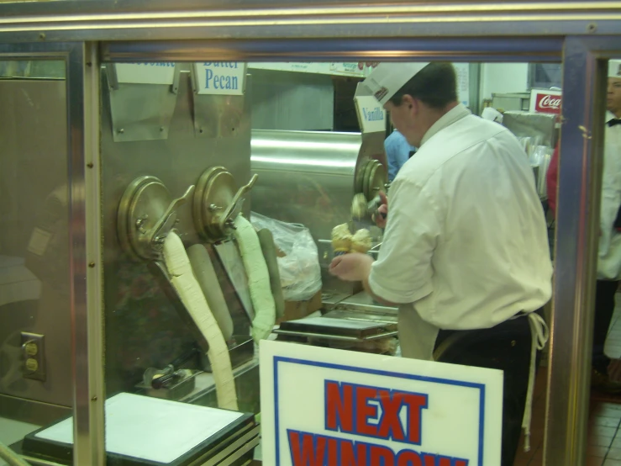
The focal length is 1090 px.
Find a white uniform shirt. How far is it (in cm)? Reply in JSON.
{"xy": [465, 228], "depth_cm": 297.1}
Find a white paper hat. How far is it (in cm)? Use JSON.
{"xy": [390, 78], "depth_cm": 315.1}
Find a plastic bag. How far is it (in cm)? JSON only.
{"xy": [294, 257], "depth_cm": 371.0}
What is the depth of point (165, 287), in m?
3.506
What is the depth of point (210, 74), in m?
3.688
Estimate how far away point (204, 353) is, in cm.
362.7
